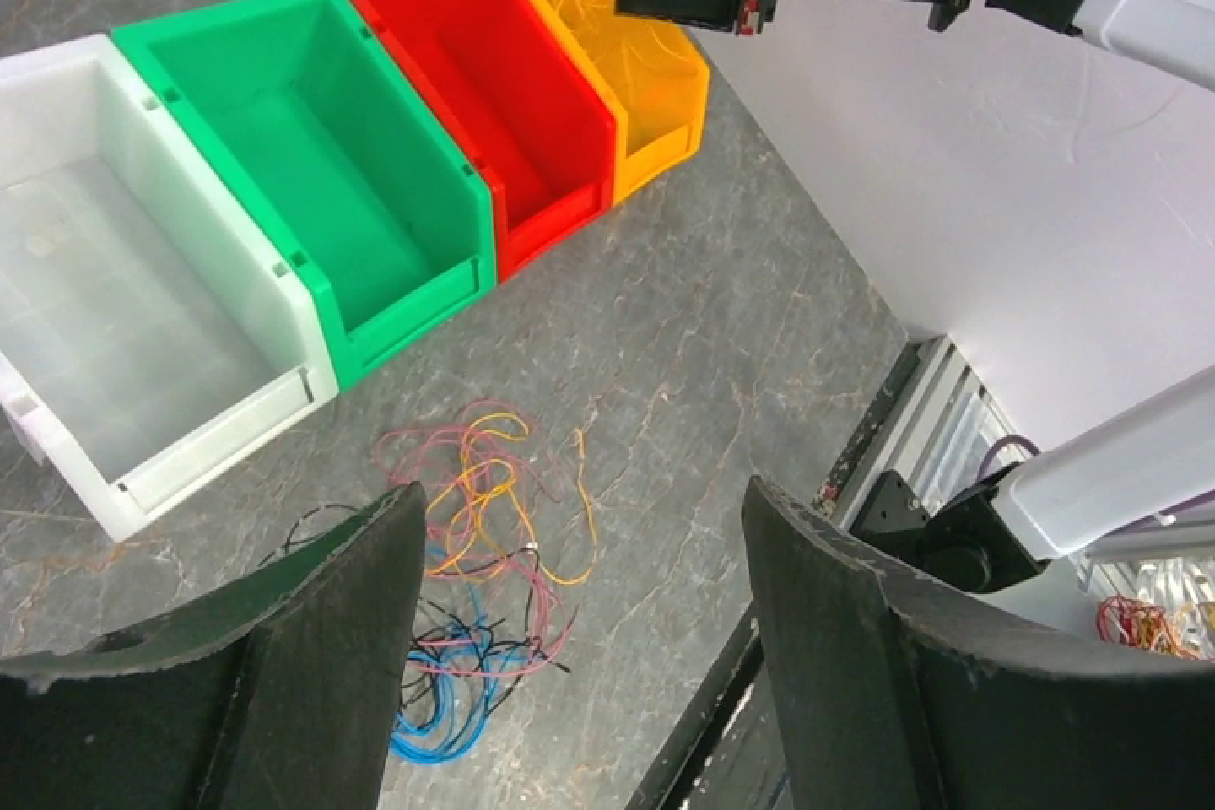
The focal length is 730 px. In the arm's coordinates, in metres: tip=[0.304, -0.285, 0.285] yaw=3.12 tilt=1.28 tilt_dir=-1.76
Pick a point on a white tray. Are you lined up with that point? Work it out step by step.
White tray: pixel (68, 243)
Spot straight below the gripper: (318, 609)
Offset right in the image ≈ -0.142 m
Offset up in the image ≈ 0.164 m
Image right, in the arm's axes = (cos(yaw), sin(yaw)) = (cos(3.12), sin(3.12)) = (-1.000, 0.022)
Image up, in the arm's axes = (-sin(yaw), cos(yaw)) = (-0.022, -1.000)
Move = offset right × image right + offset up × image up = -0.142 × (-1.000, 0.022) + 0.164 × (-0.022, -1.000) = (0.138, -0.167) m
New position = tip + move = (0.304, -0.285) + (0.138, -0.167) = (0.442, -0.452) m
Distance to move = √(0.138² + (-0.167)²) = 0.217 m
Lined up (within 0.02 m)? 0.217 ≥ 0.02, so no
